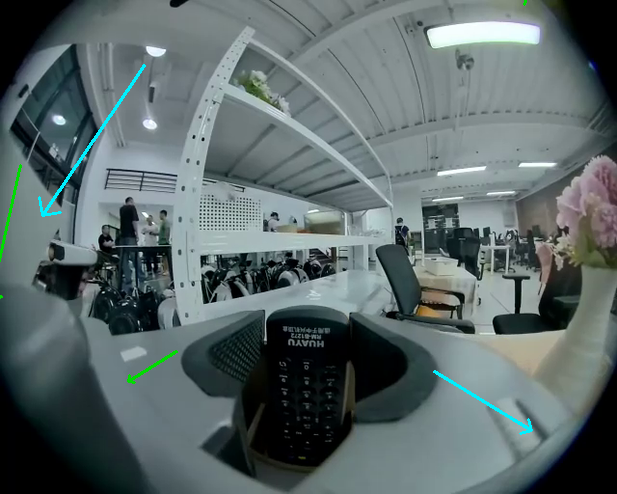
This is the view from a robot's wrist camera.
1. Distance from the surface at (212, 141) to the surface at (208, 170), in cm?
28.5 cm
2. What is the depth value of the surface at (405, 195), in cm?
422.7 cm
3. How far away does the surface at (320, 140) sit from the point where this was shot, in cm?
56.4 cm
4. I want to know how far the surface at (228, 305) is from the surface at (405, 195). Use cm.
549.8 cm
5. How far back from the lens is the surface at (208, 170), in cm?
71.3 cm
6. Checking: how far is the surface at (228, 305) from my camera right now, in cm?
76.1 cm
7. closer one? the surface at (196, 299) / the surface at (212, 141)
the surface at (196, 299)
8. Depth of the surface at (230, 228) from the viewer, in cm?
61.7 cm
